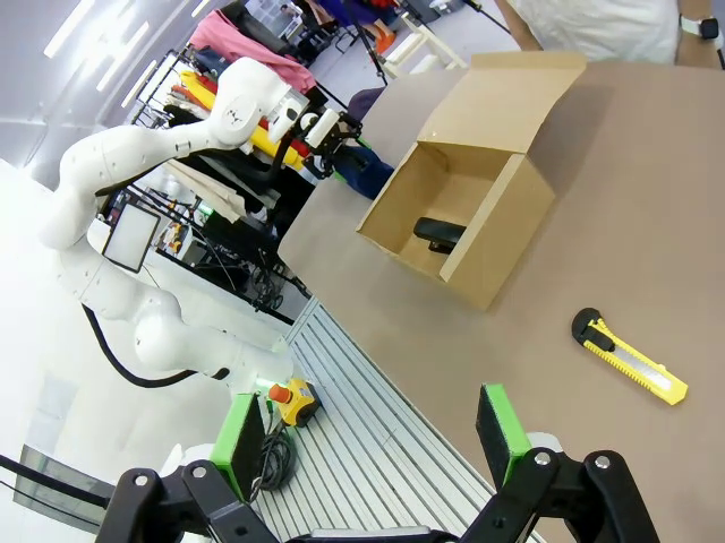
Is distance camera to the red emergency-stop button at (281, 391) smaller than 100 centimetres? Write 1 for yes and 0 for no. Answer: 1
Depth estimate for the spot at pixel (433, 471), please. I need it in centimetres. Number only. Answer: 58.5
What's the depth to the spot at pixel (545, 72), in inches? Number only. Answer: 19.2
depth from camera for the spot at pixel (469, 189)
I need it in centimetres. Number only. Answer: 62.0
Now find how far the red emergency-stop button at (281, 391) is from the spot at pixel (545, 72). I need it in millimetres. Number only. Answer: 783
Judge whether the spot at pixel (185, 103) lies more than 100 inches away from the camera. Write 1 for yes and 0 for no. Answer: 0
